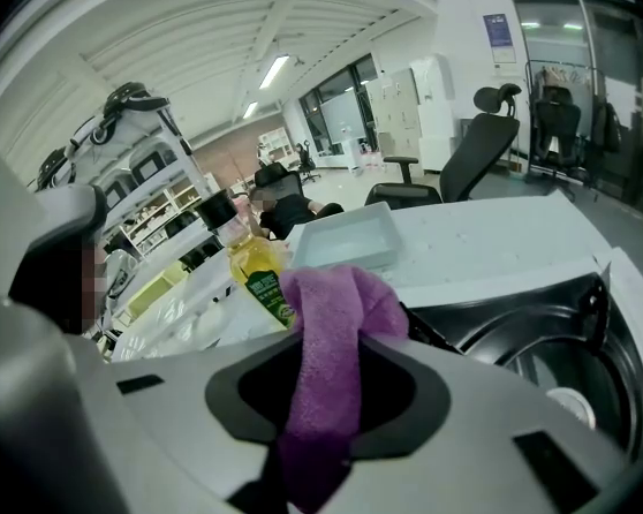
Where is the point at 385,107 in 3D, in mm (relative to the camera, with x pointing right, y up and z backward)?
(1019, 2428, -2155)

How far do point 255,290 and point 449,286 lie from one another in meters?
0.186

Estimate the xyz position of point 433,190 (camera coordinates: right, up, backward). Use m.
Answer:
(0.759, 0.443, -0.993)

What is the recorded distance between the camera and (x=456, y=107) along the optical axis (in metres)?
1.493

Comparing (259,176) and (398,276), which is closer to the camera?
(398,276)

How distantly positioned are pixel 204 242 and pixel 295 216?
103.7 cm

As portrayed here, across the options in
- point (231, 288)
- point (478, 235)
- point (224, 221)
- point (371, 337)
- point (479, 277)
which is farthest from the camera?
point (231, 288)

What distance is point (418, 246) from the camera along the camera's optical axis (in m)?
0.276

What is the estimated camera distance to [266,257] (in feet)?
0.565

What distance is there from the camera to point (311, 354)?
7.7 cm

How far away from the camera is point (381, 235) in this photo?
326 millimetres

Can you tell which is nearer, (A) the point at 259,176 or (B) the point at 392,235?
(B) the point at 392,235

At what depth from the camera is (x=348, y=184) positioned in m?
3.373

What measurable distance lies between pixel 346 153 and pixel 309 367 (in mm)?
4548

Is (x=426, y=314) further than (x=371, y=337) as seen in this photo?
Yes

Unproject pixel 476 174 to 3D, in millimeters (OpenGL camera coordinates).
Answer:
(661, 346, -536)

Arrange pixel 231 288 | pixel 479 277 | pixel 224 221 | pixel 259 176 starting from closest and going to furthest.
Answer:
pixel 224 221 → pixel 479 277 → pixel 259 176 → pixel 231 288

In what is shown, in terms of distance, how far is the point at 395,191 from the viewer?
678 millimetres

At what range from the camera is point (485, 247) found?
8.39 inches

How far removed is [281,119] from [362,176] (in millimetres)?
3847

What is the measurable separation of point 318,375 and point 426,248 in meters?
0.272

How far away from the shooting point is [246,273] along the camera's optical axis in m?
0.167

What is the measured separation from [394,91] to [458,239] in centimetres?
305.6
